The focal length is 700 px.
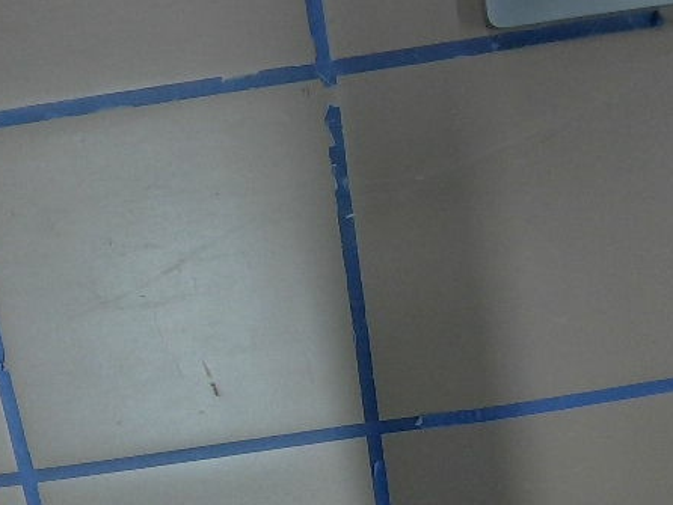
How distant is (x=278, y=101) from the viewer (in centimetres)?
43.6

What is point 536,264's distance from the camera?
0.47 m

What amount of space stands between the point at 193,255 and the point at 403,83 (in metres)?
0.17

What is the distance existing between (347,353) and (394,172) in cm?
12.3

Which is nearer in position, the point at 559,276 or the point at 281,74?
the point at 281,74

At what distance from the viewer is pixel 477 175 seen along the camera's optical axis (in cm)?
45.3

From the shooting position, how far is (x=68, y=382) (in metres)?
0.46

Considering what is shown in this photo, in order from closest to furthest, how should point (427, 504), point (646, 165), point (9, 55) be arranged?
1. point (9, 55)
2. point (646, 165)
3. point (427, 504)

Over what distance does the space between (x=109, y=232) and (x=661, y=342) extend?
1.224 feet

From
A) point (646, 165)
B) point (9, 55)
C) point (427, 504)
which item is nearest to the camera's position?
point (9, 55)

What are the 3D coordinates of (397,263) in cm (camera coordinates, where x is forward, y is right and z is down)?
(46.0, 4.0, 0.7)

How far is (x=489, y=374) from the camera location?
47.7 centimetres

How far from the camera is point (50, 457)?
18.42 inches

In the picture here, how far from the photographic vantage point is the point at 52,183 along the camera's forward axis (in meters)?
0.44

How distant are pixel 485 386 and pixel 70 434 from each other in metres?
0.29

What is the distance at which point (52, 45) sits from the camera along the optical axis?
422 millimetres

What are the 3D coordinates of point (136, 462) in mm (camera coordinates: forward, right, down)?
(472, -139, 146)

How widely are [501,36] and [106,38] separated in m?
0.24

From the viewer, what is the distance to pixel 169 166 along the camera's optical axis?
0.44m

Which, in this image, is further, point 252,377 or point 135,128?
point 252,377

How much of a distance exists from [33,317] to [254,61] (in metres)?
0.22

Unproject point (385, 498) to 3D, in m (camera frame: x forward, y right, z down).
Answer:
(0.489, 0.035, 0.174)
